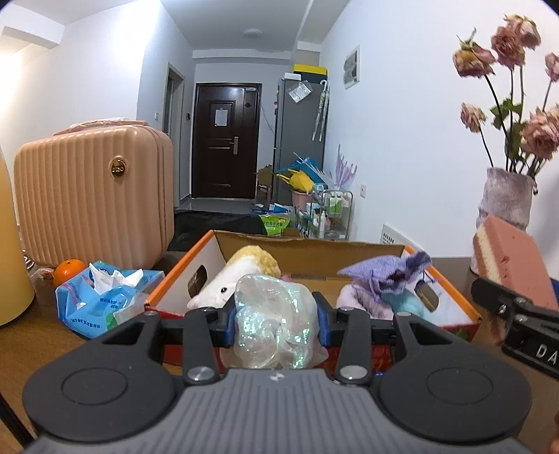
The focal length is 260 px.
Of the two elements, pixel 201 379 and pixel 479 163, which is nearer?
pixel 201 379

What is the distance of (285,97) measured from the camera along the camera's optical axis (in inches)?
102.70

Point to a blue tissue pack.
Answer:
[101, 300]

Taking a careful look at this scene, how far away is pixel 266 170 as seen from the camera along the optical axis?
3657 mm

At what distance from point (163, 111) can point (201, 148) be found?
1459mm

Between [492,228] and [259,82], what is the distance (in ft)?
15.088

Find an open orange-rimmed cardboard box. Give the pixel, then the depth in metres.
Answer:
(182,265), 0.286 metres

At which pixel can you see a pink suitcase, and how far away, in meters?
(91, 196), 0.308 meters

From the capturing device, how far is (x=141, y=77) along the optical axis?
1.999 m

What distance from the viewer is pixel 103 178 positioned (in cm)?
30.4

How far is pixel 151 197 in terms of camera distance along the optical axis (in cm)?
34.1

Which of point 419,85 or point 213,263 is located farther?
point 419,85

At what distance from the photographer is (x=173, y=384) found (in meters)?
0.053

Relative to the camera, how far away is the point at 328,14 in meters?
2.054

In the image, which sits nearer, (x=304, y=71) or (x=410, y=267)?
(x=410, y=267)

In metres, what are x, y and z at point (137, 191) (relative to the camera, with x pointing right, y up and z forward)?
(-0.194, 0.057, 0.321)

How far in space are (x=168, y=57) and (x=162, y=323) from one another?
11.855 ft

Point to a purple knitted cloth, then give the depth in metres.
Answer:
(388, 271), 0.251 metres

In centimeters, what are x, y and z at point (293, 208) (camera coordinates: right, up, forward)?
(16.1, 26.5, 279.7)

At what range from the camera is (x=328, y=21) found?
7.276 ft

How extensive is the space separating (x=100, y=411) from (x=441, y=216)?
1.139 meters

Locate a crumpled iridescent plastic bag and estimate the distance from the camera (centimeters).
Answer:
[276, 321], 11.1 centimeters

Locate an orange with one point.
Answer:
(68, 271)
